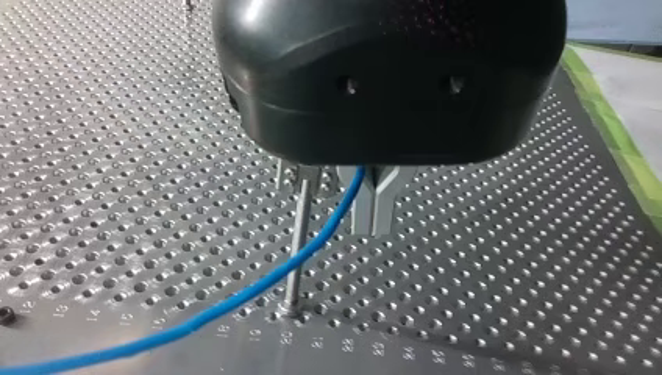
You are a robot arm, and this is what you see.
Between point (200, 72) and point (448, 171), what's the distance?
A: 7 in
B: 12 in
B
From where this photo was taken, how far away is the thin upright post at (298, 235)?
A: 11 in
B: 6 in
A
depth from camera for point (448, 171)
A: 18 in
B: 31 in
A
Give an estimate of the distance between point (149, 171) and the thin upright post at (298, 235).
A: 5 in
B: 11 in
C: 8 in
C
Can you tell how far point (639, 158) is from the camera?
A: 22 in
B: 46 in
A
What's the range from the camera to point (200, 72)?
A: 34 in
B: 21 in
B
